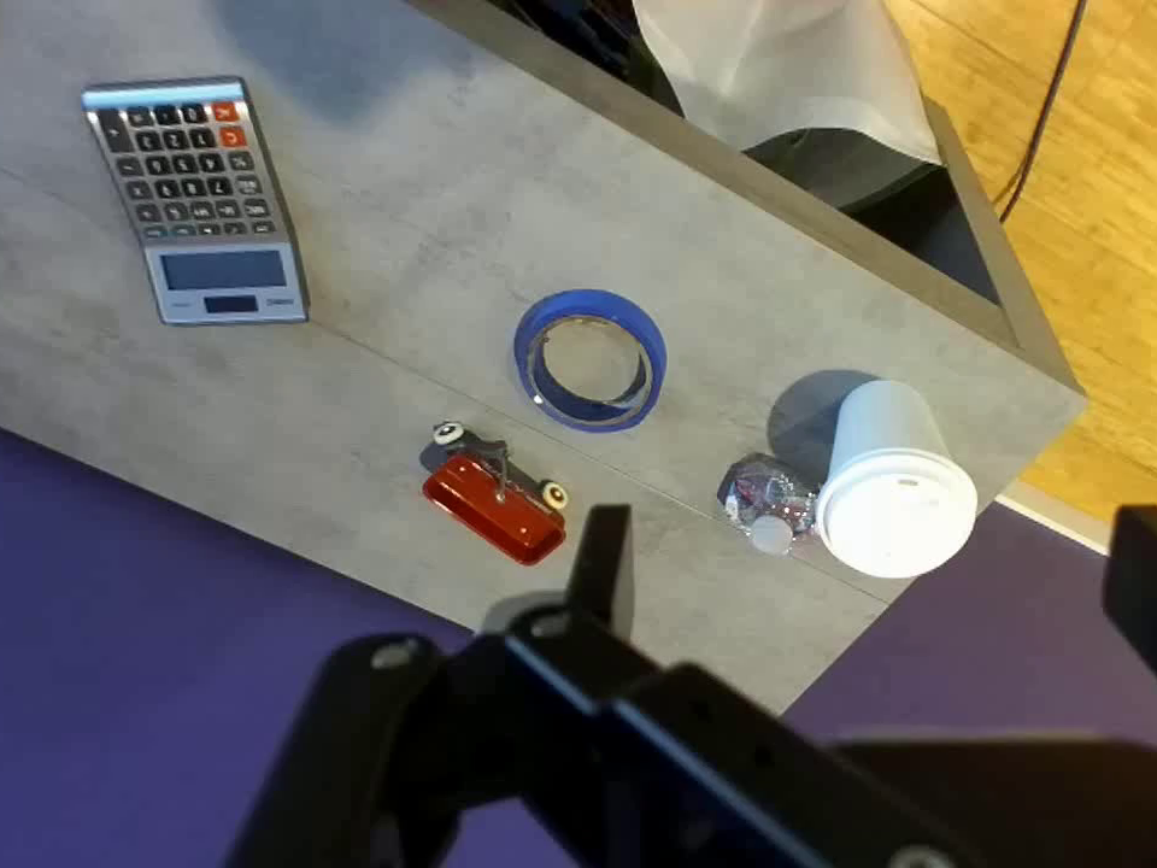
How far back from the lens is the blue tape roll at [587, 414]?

approx. 60.4 centimeters

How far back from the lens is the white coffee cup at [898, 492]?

approx. 48.3 centimeters

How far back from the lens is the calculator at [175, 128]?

approx. 51.7 centimeters

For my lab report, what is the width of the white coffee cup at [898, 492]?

approx. 8.3 centimeters

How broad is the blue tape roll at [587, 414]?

approx. 9.7 centimeters

